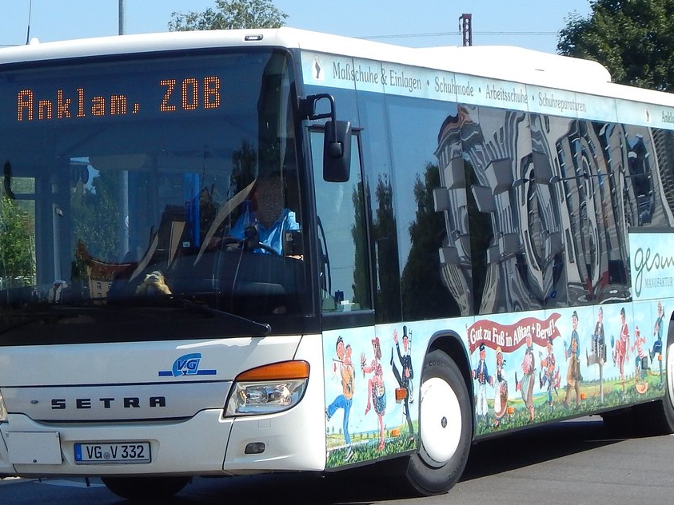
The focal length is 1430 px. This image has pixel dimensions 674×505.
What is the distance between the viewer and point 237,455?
8958mm

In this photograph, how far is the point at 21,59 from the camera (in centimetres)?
960

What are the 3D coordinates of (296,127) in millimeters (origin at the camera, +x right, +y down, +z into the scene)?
(-260, -798, 9104)

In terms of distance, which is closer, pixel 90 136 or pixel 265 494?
pixel 90 136

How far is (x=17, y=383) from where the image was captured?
9.34 metres

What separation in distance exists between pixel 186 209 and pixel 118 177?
1.75 feet

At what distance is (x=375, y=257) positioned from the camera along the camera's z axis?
9868mm

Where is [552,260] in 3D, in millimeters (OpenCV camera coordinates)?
(1862, 72, 12417)

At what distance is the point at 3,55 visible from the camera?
9679 millimetres

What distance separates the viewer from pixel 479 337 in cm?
1118

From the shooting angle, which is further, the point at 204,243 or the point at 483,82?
the point at 483,82

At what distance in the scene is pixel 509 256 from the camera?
11.7 metres

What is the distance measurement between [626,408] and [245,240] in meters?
6.93

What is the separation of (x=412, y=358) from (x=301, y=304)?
4.92ft

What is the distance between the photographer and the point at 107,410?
9.14 metres

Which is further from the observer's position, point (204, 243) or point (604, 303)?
point (604, 303)

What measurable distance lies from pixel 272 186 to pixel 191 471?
1.86m

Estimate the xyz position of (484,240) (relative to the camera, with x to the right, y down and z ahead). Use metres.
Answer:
(1.17, -0.10, 11.35)

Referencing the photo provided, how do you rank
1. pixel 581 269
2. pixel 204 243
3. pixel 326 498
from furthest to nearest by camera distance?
pixel 581 269 → pixel 326 498 → pixel 204 243

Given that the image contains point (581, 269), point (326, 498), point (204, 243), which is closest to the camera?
point (204, 243)

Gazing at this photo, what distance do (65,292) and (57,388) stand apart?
0.62m

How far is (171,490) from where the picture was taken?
11599 millimetres

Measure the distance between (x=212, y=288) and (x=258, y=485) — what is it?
356 centimetres
